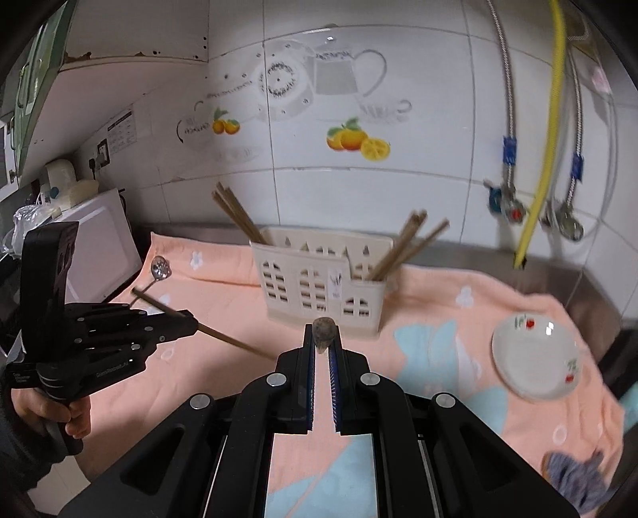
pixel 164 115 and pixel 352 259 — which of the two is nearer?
pixel 352 259

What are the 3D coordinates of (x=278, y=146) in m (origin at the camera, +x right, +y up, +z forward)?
(-0.068, 0.212, 0.379)

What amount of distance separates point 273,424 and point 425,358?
321 mm

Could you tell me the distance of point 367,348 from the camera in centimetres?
34.7

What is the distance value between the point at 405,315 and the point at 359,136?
30.3 cm

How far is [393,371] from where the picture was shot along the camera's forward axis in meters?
0.307

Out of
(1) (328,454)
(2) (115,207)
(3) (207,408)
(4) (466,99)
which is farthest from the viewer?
(2) (115,207)

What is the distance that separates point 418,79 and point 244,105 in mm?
290

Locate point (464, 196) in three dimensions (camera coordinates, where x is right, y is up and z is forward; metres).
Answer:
(0.232, 0.119, 0.327)

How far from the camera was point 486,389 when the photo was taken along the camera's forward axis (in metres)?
0.253

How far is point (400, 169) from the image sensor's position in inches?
13.46

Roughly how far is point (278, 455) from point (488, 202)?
0.461 meters

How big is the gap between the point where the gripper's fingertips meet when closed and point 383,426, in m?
0.077

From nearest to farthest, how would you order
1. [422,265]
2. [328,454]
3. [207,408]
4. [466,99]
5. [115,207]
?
[207,408] → [328,454] → [466,99] → [422,265] → [115,207]

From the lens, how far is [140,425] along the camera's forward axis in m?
0.222

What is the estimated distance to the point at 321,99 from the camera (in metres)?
0.315

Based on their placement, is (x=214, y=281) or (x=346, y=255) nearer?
(x=346, y=255)

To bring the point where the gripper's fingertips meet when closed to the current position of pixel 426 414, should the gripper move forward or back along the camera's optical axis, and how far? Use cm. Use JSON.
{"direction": "back", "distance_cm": 6.8}

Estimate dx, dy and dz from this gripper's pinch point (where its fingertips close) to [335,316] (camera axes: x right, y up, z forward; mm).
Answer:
(25, -31, 225)

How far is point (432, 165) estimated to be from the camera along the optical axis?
1.052 feet

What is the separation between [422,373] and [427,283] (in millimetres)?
156

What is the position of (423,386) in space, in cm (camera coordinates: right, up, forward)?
(14.0, -15.4, 28.1)

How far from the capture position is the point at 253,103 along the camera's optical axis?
0.342 metres

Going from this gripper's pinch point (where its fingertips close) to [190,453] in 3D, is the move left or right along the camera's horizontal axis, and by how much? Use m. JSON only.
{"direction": "left", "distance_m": 0.032}

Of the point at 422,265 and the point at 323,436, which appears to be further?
the point at 422,265

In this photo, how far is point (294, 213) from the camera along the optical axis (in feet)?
1.447

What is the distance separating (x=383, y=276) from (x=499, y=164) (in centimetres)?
26.5
